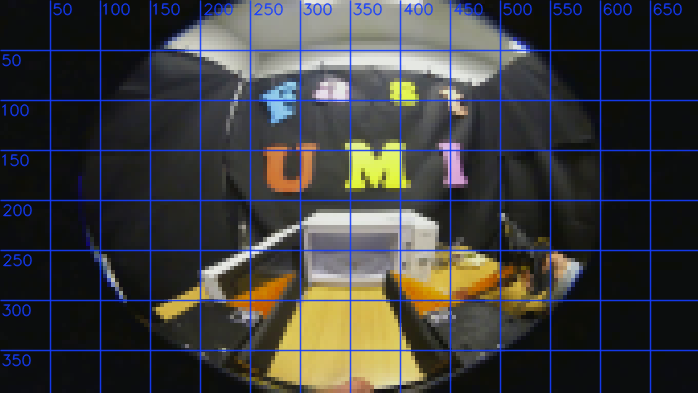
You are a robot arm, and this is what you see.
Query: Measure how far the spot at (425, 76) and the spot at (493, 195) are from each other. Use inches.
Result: roughly 39.9 in
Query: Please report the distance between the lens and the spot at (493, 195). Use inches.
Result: roughly 31.4 in
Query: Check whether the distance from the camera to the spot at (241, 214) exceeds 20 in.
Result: yes
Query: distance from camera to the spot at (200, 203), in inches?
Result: roughly 26.0 in
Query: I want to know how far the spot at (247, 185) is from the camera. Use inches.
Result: roughly 33.0 in
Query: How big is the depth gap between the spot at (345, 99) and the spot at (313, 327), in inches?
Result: roughly 24.2 in
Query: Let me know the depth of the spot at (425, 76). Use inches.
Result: roughly 33.1 in
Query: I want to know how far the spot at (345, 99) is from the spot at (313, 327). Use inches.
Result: roughly 45.4 in
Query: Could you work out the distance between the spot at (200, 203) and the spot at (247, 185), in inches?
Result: roughly 11.5 in
